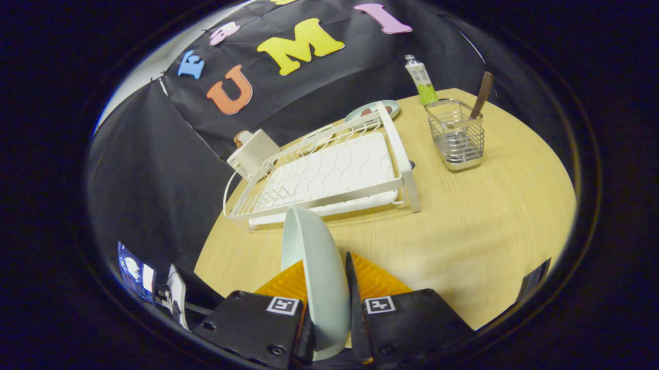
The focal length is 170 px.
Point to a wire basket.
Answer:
[457, 134]

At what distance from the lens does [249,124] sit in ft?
2.654

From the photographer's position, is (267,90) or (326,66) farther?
(267,90)

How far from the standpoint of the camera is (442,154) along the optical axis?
25.1 cm

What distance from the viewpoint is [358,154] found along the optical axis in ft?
1.321

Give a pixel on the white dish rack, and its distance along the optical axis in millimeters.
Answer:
(329,174), 394 millimeters

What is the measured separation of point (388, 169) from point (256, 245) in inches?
14.37

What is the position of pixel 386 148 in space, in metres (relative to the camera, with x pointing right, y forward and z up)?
(0.124, 0.368, 0.109)

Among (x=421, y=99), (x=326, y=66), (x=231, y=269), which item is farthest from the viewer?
(x=326, y=66)

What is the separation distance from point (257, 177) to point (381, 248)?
41.2cm

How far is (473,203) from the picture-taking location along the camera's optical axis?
0.179m

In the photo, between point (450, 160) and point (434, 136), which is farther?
point (434, 136)

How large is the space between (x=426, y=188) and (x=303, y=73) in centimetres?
76.9

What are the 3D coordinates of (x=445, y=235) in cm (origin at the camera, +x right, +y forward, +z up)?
(14.7, 17.4, -7.1)

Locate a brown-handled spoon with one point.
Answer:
(482, 95)

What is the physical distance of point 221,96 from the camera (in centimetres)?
64.9

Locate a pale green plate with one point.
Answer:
(315, 257)

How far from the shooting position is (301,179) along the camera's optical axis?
1.448 feet

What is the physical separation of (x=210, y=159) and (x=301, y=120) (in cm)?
76.3

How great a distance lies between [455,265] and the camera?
0.135 metres

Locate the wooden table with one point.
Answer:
(479,231)

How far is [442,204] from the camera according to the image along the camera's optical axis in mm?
211
